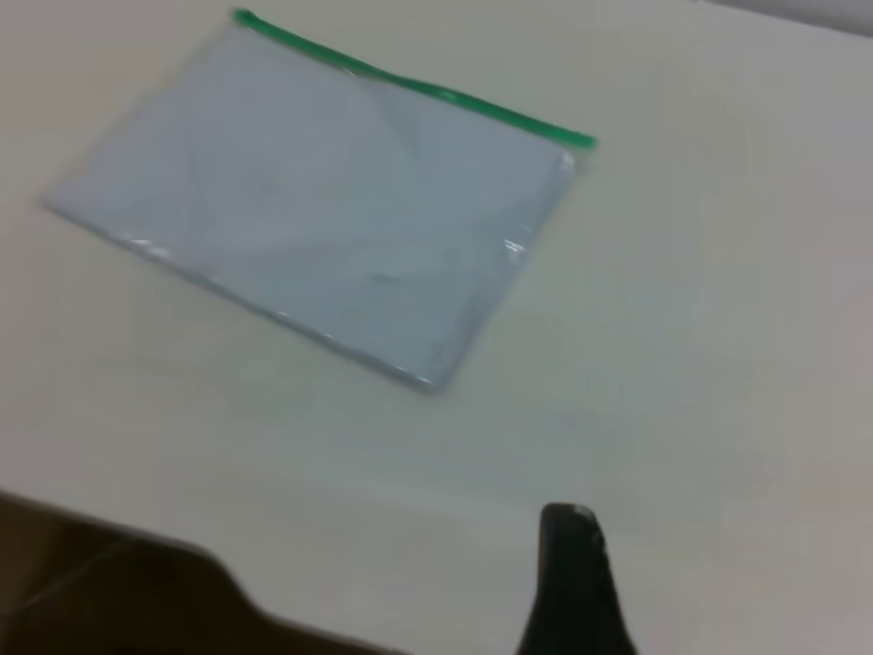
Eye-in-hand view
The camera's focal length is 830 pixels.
Tell me how wide the bag @ (329, 205) is. Answer in centimetres. A rough figure will do.
=> 31cm
